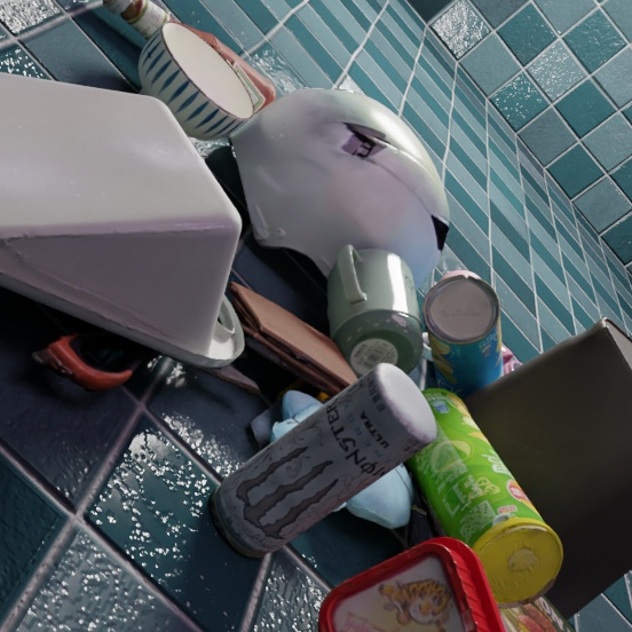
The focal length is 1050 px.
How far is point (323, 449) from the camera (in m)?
0.63
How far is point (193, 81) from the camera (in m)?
0.95
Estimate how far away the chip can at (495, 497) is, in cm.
83.1
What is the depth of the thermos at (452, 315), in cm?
122.6
